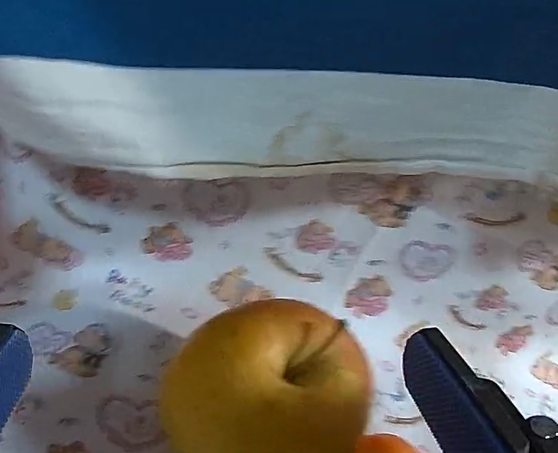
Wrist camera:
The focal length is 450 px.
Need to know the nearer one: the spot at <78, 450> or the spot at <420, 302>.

spot at <78, 450>

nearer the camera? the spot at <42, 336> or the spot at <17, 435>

spot at <17, 435>

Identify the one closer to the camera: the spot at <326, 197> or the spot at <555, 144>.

spot at <555, 144>

